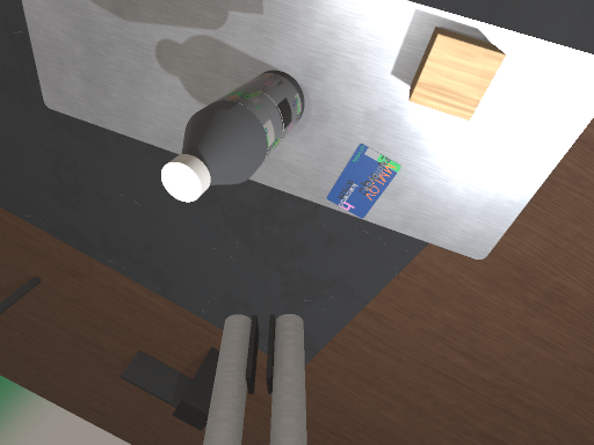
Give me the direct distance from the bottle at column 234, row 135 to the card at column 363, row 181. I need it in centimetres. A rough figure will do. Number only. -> 20
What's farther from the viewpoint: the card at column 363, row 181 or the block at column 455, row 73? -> card
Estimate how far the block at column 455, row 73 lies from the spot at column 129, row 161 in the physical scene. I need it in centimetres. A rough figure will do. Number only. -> 43
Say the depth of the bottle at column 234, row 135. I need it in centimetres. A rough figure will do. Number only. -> 26
